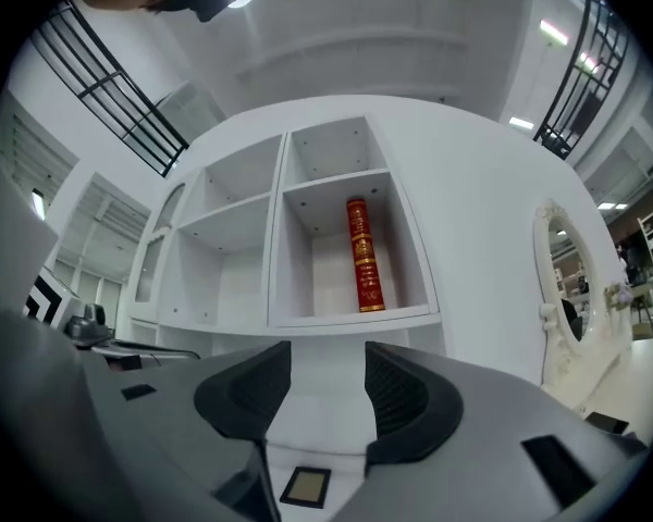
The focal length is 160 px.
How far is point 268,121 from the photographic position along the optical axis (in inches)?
41.49

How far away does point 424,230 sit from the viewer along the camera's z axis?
25.9 cm

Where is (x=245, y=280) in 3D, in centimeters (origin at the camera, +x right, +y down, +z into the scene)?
(-30.6, 7.2, 58.5)

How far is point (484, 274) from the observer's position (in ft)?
1.296

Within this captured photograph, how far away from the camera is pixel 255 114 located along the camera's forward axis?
123.5cm

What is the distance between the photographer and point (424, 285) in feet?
0.757

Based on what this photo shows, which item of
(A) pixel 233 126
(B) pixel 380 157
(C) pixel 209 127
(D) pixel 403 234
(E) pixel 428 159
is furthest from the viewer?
(C) pixel 209 127

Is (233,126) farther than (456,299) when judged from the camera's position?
Yes

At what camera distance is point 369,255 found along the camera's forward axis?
33.4 cm

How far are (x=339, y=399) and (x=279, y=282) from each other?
0.381m

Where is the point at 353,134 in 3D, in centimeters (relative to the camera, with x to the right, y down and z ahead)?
(9.0, -44.4, 48.4)

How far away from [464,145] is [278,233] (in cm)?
99.6

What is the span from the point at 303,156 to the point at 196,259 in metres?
0.553

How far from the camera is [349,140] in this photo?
507mm

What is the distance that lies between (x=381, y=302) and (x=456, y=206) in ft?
1.660

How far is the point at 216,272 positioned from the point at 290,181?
0.471 meters

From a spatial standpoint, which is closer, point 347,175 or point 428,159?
point 347,175

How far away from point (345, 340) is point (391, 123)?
1090 mm

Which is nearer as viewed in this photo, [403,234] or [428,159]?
[403,234]

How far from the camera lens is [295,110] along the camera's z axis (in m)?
1.029

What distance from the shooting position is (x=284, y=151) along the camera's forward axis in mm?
435

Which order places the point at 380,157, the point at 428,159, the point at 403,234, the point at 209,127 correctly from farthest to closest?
1. the point at 209,127
2. the point at 428,159
3. the point at 380,157
4. the point at 403,234

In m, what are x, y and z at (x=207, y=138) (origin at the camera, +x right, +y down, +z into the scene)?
(-1.377, -1.390, 1.381)
